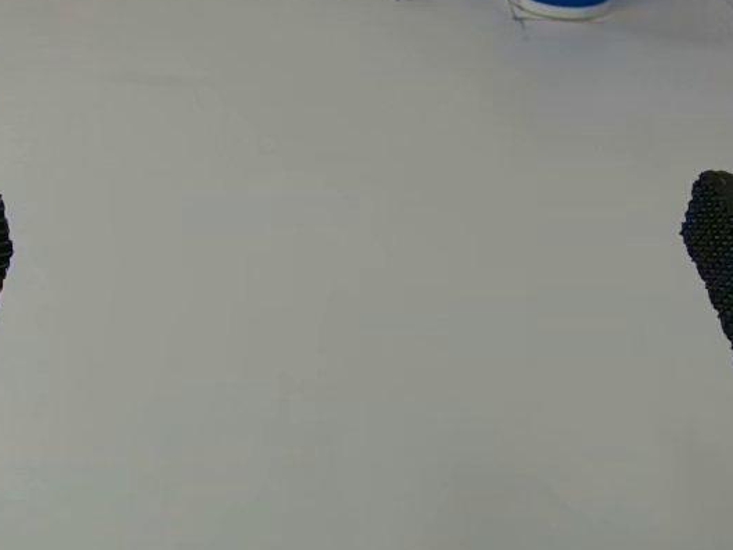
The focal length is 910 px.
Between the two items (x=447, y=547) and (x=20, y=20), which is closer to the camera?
(x=447, y=547)

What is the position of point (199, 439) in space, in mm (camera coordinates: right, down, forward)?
(-50, 49, 267)

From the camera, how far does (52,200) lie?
34.8 centimetres

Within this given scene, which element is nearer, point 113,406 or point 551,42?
point 113,406

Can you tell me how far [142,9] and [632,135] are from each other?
0.866 ft

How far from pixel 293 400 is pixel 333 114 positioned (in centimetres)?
17.4

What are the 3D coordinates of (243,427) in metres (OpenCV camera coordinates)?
(-0.038, 0.046, 0.271)

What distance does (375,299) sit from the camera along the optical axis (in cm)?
32.1

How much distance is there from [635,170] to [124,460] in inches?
9.98

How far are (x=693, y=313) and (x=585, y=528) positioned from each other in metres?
0.108

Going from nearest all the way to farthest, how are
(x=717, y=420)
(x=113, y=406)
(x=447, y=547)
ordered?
(x=447, y=547) → (x=113, y=406) → (x=717, y=420)

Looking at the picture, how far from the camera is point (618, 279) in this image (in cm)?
34.2

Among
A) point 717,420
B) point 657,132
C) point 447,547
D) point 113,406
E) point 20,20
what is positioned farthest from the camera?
point 20,20

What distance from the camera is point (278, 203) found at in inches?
14.15

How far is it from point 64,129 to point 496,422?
22.9 cm

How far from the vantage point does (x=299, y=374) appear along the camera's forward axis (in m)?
0.291

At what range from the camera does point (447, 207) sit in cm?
36.8

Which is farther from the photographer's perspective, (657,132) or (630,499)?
(657,132)

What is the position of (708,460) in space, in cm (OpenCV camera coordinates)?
(10.0, 5.5, 28.1)

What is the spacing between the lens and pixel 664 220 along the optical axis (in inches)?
14.75

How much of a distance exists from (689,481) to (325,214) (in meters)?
0.160

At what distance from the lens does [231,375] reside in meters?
0.286

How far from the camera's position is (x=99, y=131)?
0.387 m
